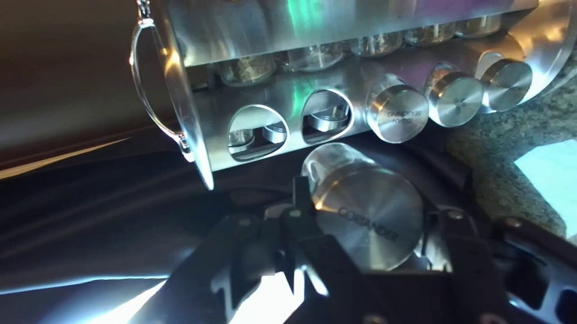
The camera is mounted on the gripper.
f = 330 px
(1) In the actual world, the spot at pixel (238, 249) is how far from the rack at pixel (352, 23), in inches?
Solution: 7.6 inches
(2) In the actual world, the spot at pixel (324, 193) is how far from the spot at pixel (400, 17), in inches?
Solution: 7.1 inches
(3) In the actual world, the spot at pixel (92, 165) is how far from the spot at pixel (54, 220), in inches?
Solution: 3.5 inches
(4) In the actual world, the spot at pixel (558, 118) is how far from the spot at pixel (530, 197), in inches?
Solution: 3.9 inches
(5) please estimate depth for the rack at pixel (352, 23)
[inches]
Solution: 9.3 inches
(6) Give me the depth of the spot at pixel (92, 165). [inches]
Solution: 18.5 inches
